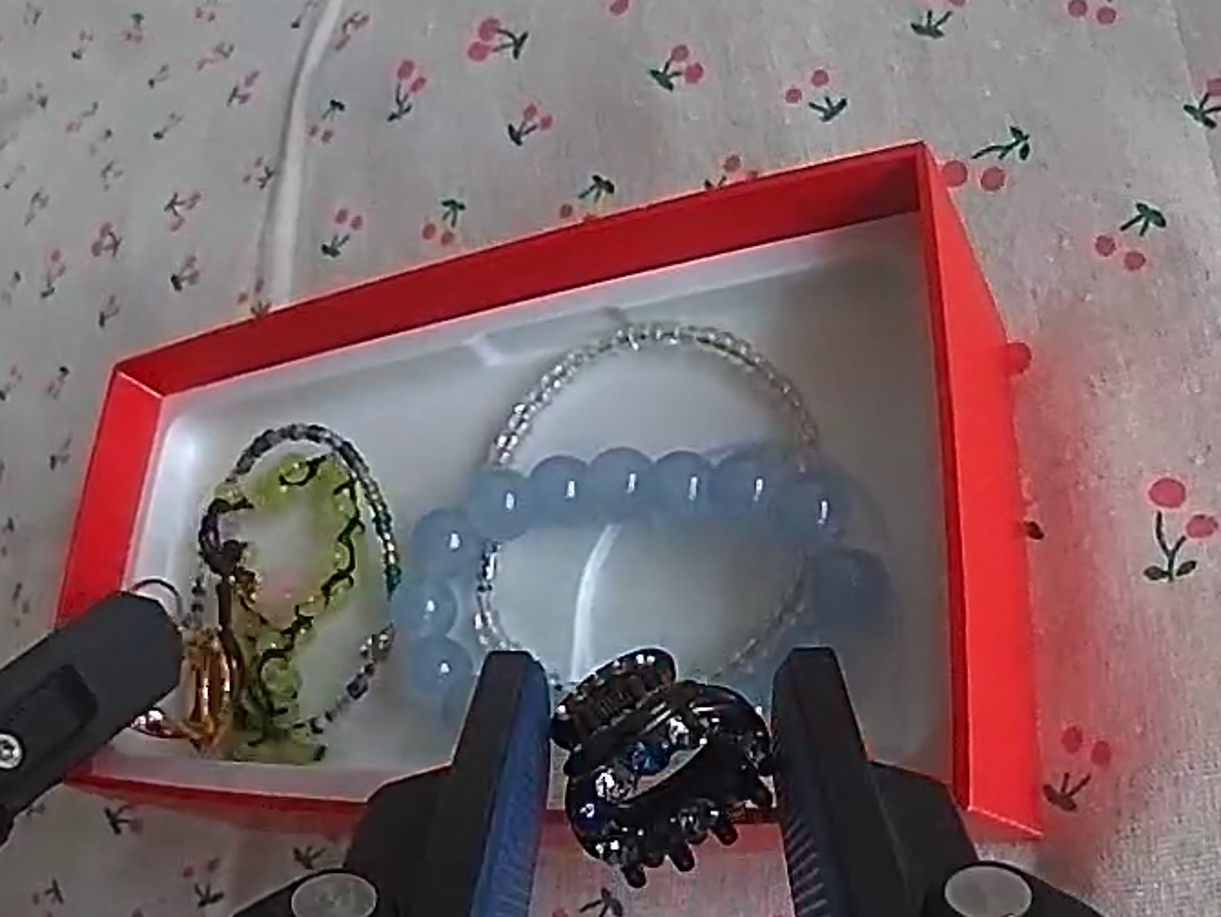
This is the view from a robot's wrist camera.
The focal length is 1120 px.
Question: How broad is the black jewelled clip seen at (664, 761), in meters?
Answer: 0.024 m

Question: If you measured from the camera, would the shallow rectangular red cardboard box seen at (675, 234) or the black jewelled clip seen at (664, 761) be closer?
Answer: The black jewelled clip

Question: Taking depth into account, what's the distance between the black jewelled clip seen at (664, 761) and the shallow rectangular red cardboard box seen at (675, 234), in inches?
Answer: 3.4 in

